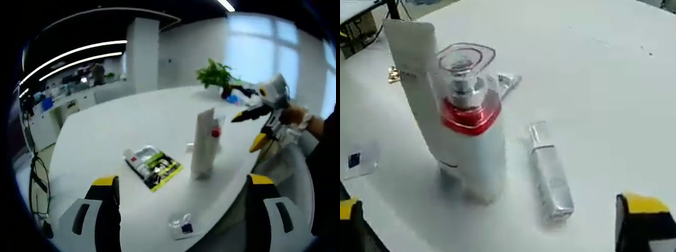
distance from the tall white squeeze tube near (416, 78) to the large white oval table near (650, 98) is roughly 37 cm
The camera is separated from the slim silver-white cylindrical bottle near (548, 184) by 21 cm.
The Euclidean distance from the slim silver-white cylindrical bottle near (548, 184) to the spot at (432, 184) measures 13 cm.
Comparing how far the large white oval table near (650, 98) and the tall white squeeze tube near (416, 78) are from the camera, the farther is the large white oval table.
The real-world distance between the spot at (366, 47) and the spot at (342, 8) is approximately 17 cm.
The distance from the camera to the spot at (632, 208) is 8 cm.
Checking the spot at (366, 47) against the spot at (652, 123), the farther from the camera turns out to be the spot at (366, 47).
